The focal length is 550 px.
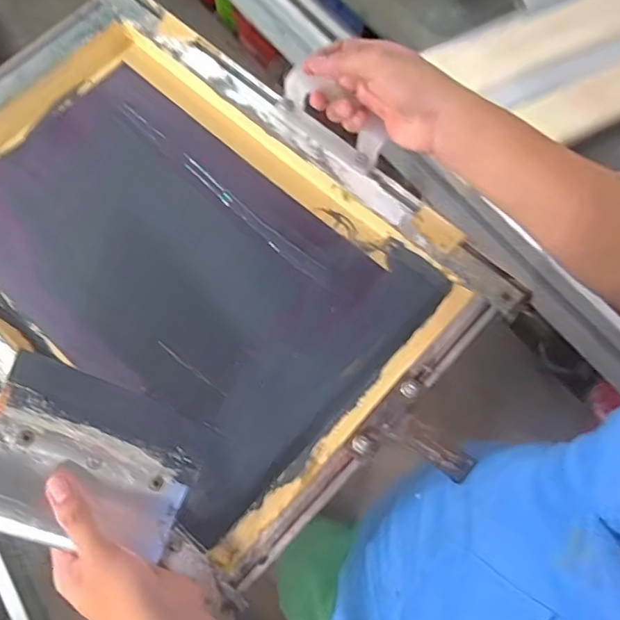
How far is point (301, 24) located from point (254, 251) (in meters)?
0.60

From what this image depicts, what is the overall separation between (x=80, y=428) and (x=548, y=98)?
2.895ft

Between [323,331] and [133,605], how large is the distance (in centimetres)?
27.7

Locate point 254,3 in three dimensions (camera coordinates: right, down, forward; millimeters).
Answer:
(-105, -553, 1037)

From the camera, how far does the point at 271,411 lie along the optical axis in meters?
0.48

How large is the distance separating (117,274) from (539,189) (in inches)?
15.06

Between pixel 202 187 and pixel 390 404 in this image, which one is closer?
pixel 390 404

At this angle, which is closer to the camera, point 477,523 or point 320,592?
point 477,523

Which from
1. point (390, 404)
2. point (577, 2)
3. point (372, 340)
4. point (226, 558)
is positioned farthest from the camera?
point (577, 2)

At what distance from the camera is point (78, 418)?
37.0 centimetres

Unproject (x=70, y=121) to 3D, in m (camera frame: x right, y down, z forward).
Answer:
(-0.256, -0.199, 0.582)

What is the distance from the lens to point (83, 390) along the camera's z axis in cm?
37.9

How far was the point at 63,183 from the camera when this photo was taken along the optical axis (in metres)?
0.56

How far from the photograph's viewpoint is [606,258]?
17.74 inches

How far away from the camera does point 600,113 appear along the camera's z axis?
3.027 ft

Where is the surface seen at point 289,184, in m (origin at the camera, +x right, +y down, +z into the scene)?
(-0.022, -0.125, 0.567)

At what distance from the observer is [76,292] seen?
1.711 ft

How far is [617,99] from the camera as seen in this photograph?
0.91 metres

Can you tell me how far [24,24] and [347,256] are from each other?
6.505 feet

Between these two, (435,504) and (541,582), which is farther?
(435,504)

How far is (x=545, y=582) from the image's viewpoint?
270 mm

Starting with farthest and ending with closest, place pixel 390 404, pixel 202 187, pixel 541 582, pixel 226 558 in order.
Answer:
pixel 202 187 → pixel 390 404 → pixel 226 558 → pixel 541 582

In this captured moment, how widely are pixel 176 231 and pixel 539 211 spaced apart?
1.078 ft
